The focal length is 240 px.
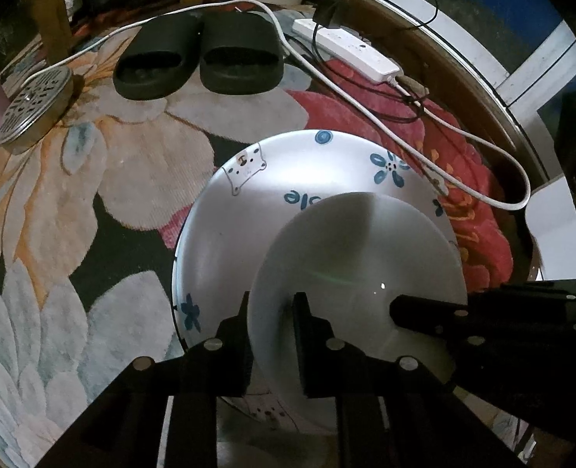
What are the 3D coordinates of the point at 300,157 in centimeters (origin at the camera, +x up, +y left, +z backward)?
(5.0, -0.8, -14.9)

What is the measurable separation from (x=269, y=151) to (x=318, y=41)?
0.983 ft

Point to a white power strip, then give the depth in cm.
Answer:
[347, 48], 27.4 cm

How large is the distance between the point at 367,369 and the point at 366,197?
0.079 meters

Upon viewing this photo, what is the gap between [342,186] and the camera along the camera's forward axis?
6.47 inches

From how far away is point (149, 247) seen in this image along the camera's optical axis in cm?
15.3

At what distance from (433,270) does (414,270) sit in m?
0.012

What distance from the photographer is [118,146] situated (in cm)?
16.9

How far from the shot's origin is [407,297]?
4.69 inches

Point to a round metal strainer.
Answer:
[34, 104]

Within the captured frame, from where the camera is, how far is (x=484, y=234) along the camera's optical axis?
25.4 centimetres

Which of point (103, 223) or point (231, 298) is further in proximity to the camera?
point (103, 223)

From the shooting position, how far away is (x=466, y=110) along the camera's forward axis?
0.324m

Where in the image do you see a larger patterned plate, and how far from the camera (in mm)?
(265,214), 149 mm

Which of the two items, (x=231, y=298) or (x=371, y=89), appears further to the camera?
(x=371, y=89)

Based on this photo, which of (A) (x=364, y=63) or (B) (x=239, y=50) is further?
(A) (x=364, y=63)

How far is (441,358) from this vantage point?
0.098m

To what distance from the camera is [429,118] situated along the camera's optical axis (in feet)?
1.000

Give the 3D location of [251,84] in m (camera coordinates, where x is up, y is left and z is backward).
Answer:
(0.154, 0.036, -0.209)

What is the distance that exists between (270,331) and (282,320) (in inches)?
0.59

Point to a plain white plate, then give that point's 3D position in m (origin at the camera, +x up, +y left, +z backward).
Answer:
(358, 267), at (-0.020, -0.042, -0.137)
